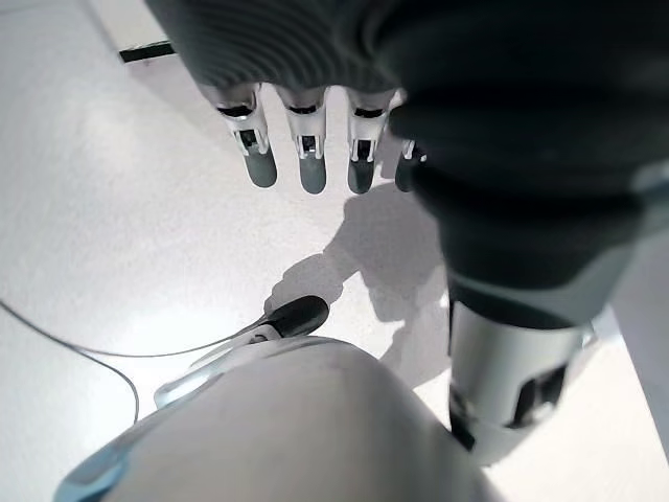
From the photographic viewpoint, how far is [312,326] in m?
0.65

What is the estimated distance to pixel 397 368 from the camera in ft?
2.31
